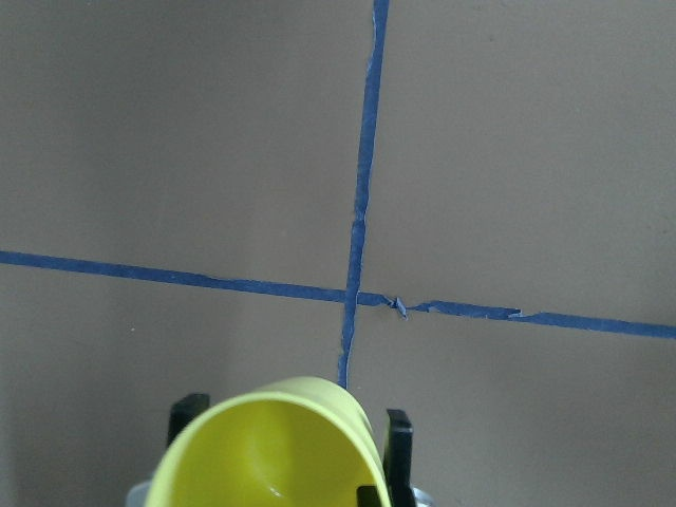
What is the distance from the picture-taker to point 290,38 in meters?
0.325

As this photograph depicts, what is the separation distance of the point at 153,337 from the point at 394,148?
0.233m

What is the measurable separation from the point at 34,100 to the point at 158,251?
135 millimetres

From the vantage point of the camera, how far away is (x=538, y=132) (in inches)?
13.05

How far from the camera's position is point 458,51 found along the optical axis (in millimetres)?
322

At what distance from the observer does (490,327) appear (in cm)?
36.5

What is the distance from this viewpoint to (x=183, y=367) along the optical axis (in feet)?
1.260

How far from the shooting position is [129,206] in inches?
14.06

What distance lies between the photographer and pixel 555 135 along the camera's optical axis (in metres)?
0.332

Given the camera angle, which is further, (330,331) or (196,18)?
(330,331)

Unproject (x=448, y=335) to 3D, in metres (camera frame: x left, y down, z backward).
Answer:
(-0.082, 0.063, -0.368)

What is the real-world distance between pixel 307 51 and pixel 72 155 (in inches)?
7.26

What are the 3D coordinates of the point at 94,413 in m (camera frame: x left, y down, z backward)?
(0.200, 0.132, -0.398)

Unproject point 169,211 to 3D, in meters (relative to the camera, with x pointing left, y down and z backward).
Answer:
(0.124, -0.029, -0.356)

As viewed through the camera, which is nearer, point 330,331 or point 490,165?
point 490,165

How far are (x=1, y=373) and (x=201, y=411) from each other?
324 millimetres

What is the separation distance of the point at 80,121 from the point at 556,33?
1.078ft

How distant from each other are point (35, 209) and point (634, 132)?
428mm

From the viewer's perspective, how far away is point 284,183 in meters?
0.348

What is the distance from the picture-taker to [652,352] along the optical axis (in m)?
0.363

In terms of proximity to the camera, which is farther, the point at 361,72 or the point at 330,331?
the point at 330,331
